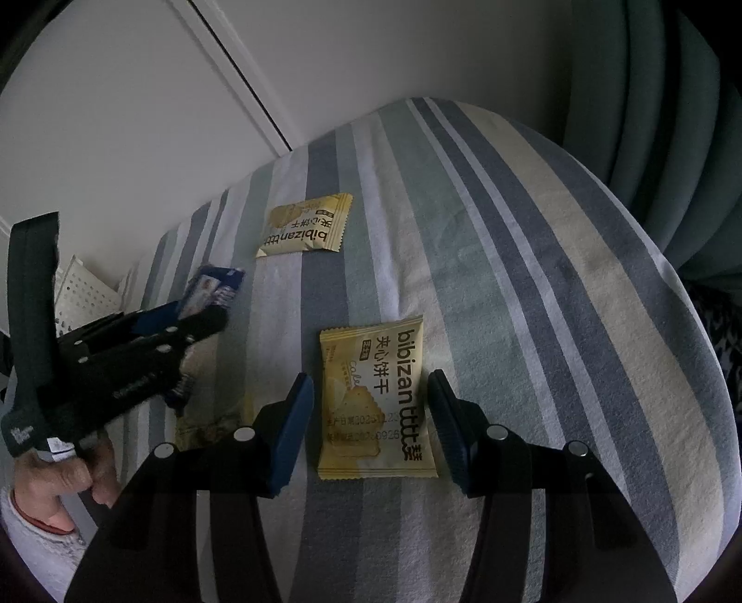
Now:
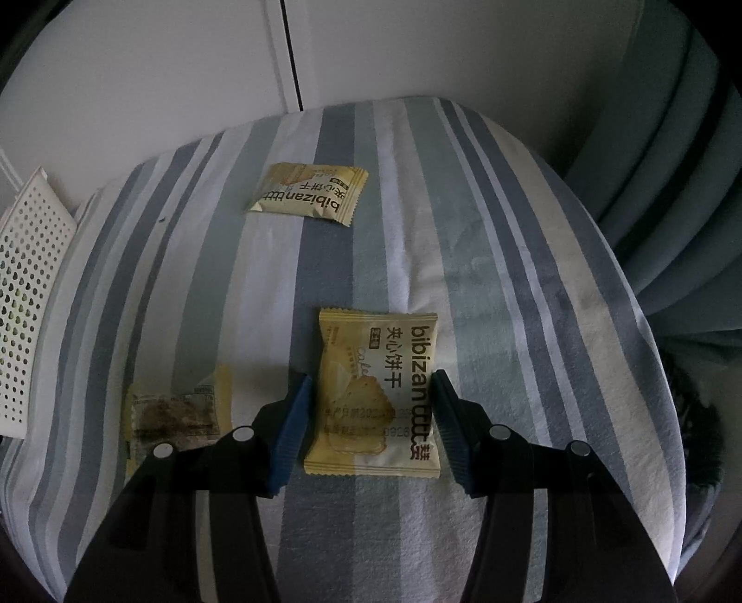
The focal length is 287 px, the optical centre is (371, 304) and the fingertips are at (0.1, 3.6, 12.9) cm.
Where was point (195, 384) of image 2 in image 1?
[225, 412]
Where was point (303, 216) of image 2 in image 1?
[301, 251]
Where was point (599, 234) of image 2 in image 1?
[600, 185]
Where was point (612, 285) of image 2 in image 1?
[623, 236]
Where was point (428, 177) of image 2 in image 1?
[408, 182]
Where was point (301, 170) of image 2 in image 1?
[291, 210]
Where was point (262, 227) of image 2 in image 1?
[269, 269]
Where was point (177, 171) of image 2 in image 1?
[196, 233]
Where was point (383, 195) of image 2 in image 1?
[367, 213]
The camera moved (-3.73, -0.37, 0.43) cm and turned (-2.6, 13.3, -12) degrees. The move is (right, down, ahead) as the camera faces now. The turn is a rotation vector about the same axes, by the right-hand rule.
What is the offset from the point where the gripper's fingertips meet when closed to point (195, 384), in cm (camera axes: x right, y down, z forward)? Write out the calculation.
In image 1: (225, 412)
Lens distortion: significant, but it mostly cancels in the depth
With the camera's turn undone = (225, 412) rotated by (2.6, -13.3, 12) degrees = (109, 370)
Shift in x = 109 - 195 = -86 px
Pixels from centre = 109 - 371 = -262 px
Depth = (focal length * move right - pixels from centre * move ahead) / shift = (287 * (-3.73) - (-262) * 0.43) / (-86) = (-1070.51 - (-112.66)) / (-86) = -957.85 / (-86) = 11.1 cm
Right of the camera: about -8.2 cm
Down from the camera: about 3.7 cm
Offset = (right, down, depth) - fingertips = (-8.2, 3.7, 11.1) - (0.1, 3.6, 12.9) = (-8.3, 0.1, -1.8) cm
Would closing now pinch that exact spot? no
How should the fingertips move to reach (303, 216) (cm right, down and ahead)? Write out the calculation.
In image 1: (301, 251)
Lens distortion: small
With the camera's turn undone = (301, 251) rotated by (2.6, -13.3, 12) degrees = (240, 210)
Shift in x = 240 - 303 = -63 px
Pixels from centre = 240 - 371 = -131 px
Depth = (focal length * move right - pixels from centre * move ahead) / shift = (287 * (-3.73) - (-131) * 0.43) / (-63) = (-1070.51 - (-56.33)) / (-63) = -1014.18 / (-63) = 16.1 cm
Right of the camera: about -4.0 cm
Down from the camera: about -5.2 cm
Offset = (right, down, depth) - fingertips = (-4.0, -5.2, 16.1) - (0.1, 3.6, 12.9) = (-4.1, -8.8, 3.2) cm
Would closing now pinch that exact spot? no
